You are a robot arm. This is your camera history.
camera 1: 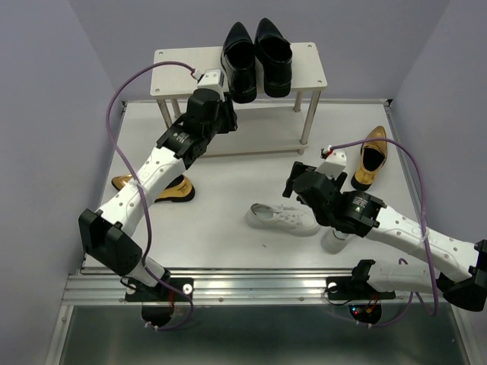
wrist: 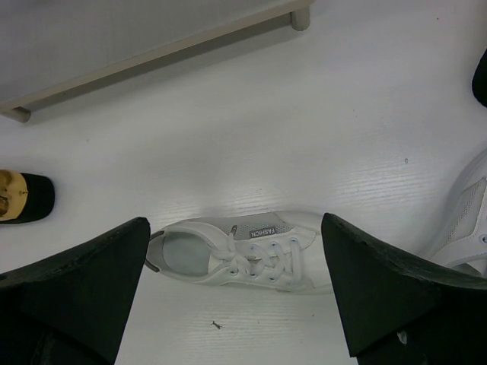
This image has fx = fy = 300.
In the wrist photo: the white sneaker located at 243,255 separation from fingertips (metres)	0.14
